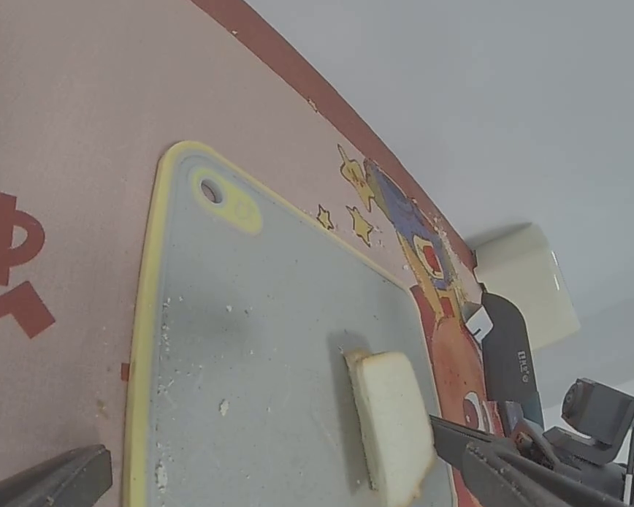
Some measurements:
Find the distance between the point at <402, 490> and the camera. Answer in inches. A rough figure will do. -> 7 in.
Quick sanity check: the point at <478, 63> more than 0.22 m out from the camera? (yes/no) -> Yes.
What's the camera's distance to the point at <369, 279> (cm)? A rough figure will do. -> 28 cm.
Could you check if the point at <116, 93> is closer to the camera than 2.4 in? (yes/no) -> No.
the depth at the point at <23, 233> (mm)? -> 94 mm.
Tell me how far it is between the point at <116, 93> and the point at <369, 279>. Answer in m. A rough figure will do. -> 0.20 m.
